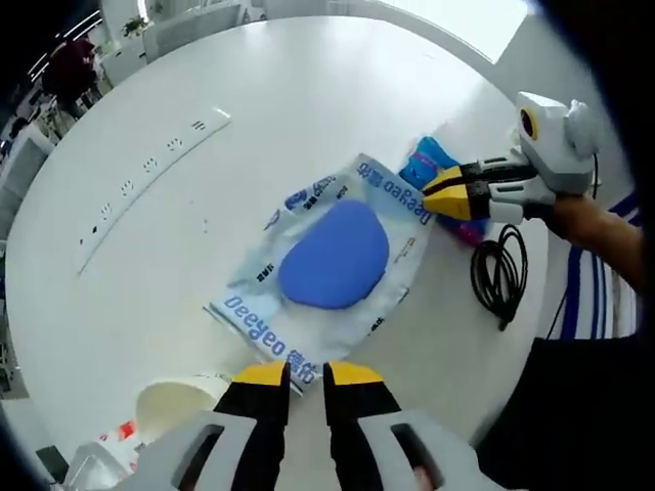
Q1. Given a maximum jaw aperture of 0.28 meters, is the white wipes packet narrow enough to be grasped between the jaws? Return a boolean.
A1. true

Q2. The white wipes packet is fixed in place; which horizontal direction should the long white power strip be shifted to reach it?
A2. right

Q3. In the camera view, which way is the blue tissue pack from the long white power strip: left or right?
A3. right

Q4. With respect to the picture, does the blue tissue pack head down or up to reach the white wipes packet?
A4. down

Q5. For reaching the white wipes packet, does the long white power strip go up or down in the picture?
A5. down

